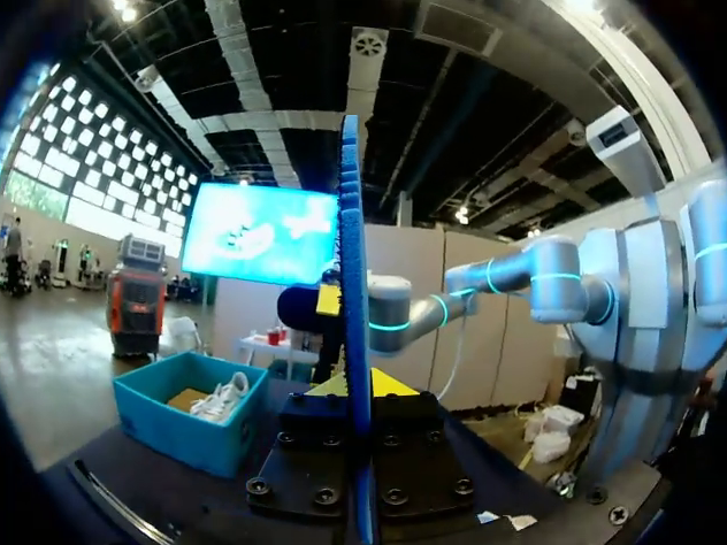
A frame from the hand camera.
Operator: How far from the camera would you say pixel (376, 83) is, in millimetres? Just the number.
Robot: 3443
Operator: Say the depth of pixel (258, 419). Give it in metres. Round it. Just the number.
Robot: 0.52
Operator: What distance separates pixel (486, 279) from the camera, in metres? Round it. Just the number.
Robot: 0.53
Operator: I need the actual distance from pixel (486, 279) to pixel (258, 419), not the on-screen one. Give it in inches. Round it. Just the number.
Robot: 27
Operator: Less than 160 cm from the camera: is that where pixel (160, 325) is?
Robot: No
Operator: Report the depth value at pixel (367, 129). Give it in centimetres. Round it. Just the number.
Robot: 484
